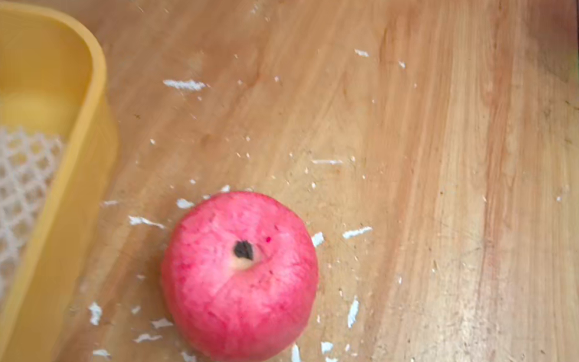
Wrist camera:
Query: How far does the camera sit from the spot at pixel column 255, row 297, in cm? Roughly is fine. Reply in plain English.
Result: Looking through the camera, the spot at pixel column 255, row 297 is about 15 cm away.
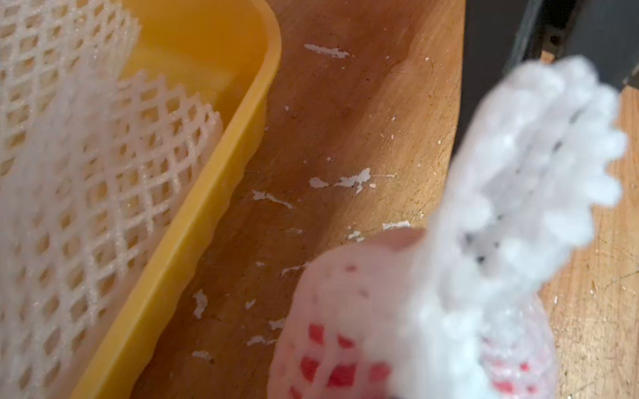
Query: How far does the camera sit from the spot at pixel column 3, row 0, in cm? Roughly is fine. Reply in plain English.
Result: Looking through the camera, the spot at pixel column 3, row 0 is about 22 cm away.
